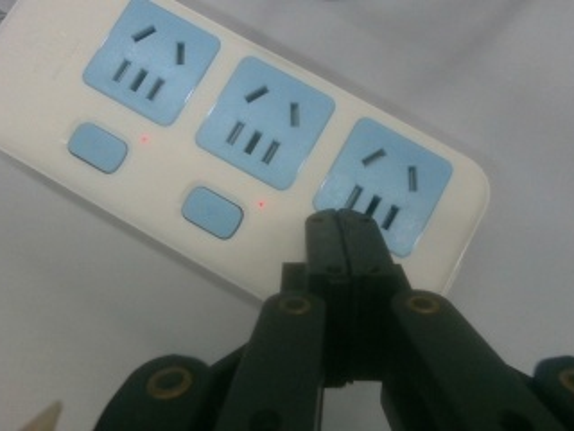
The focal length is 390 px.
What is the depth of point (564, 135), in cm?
15.6
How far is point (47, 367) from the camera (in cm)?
14.2
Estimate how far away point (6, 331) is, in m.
0.143
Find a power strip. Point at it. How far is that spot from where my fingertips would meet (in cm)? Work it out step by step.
Where the fingertips would meet: at (333, 238), depth ≈ 11.2 cm
Power strip: at (208, 140), depth ≈ 12.3 cm
Forward = object depth − fingertip depth = 12.3 − 11.2 = 1.1 cm
Right of the fingertips ≈ -3.8 cm
Down from the fingertips ≈ -3.0 cm
Straight-line distance = √(forward² + right² + down²) = √(1.1² + (-3.8)² + (-3.0)²) = 5.0 cm
